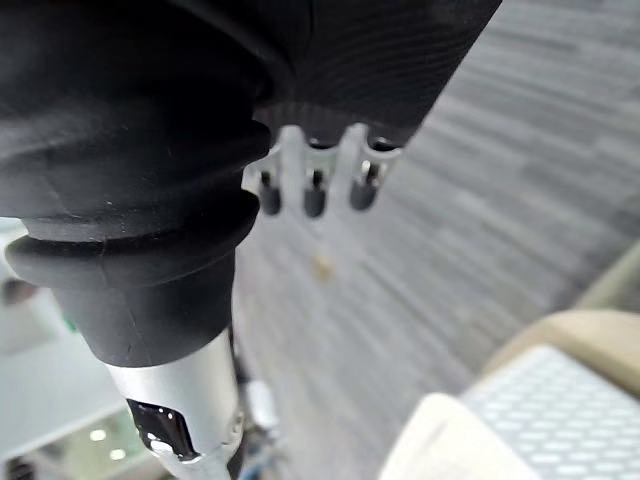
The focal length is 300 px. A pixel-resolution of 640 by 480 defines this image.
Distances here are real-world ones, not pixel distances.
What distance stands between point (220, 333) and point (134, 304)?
2.0 cm

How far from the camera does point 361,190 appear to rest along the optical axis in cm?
17.8

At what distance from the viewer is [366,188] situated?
0.569ft

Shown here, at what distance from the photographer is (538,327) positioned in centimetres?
33.9

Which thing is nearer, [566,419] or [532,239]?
[566,419]

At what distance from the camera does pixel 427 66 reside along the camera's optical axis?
0.063 metres

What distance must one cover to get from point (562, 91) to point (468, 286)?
20.84 inches

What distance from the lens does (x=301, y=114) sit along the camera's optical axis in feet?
0.246

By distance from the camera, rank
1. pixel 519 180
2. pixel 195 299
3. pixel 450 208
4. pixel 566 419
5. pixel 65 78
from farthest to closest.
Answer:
pixel 450 208 > pixel 519 180 > pixel 566 419 > pixel 195 299 > pixel 65 78

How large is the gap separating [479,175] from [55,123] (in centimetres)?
88.3

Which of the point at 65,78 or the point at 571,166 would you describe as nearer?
the point at 65,78

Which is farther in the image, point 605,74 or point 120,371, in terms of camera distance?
point 605,74

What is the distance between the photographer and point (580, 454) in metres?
0.213

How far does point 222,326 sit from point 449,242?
37.56 inches

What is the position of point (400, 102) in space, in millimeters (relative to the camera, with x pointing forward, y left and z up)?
(72, -21, 36)

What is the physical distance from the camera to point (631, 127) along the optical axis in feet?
1.675

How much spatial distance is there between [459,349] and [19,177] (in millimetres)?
1177

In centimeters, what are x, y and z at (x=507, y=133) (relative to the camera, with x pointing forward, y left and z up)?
(68.4, -44.6, 26.9)

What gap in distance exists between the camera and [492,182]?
74.6cm

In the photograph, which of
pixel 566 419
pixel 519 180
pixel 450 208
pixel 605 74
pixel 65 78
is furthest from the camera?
pixel 450 208

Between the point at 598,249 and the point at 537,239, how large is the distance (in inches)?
4.42

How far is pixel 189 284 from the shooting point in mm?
58

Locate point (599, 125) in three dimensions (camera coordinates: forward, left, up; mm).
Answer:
(547, -532, 233)
